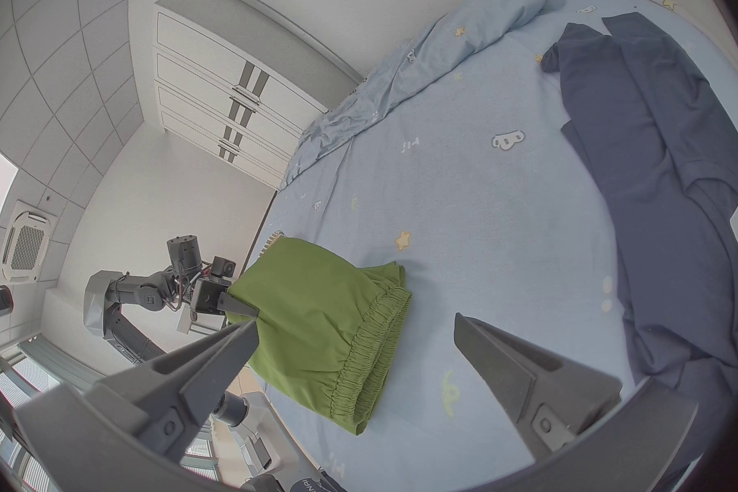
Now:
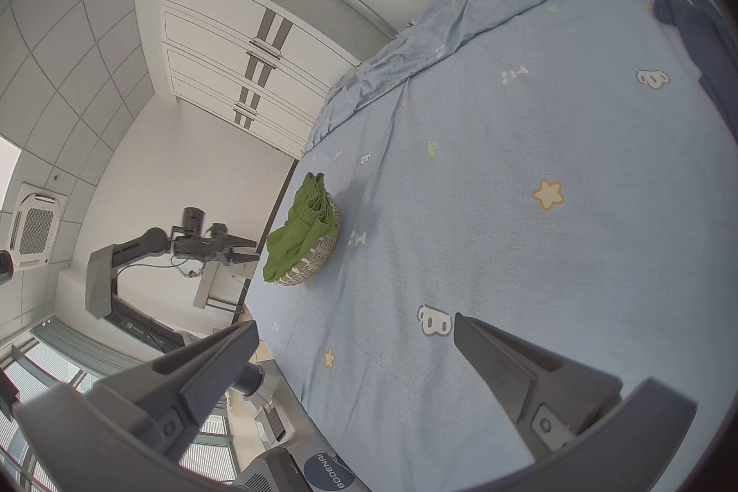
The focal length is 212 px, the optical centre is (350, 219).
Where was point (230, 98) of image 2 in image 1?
[215, 135]
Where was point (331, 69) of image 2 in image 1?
[304, 115]
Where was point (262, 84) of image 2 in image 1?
[244, 125]
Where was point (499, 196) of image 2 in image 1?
[379, 241]
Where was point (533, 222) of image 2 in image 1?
[391, 259]
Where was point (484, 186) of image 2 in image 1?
[373, 233]
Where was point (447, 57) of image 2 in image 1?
[378, 121]
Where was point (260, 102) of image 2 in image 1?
[243, 140]
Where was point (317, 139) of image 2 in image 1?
[289, 180]
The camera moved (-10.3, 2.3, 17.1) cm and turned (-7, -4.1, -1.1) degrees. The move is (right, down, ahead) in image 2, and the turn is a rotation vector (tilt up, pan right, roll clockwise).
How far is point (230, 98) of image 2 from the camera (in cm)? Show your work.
Match in image 1: (215, 135)
Lens distortion: too large to triangulate
Depth by eye: about 168.2 cm
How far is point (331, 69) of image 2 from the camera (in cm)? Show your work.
Match in image 1: (304, 115)
Lens distortion: too large to triangulate
Depth by eye: about 119.9 cm
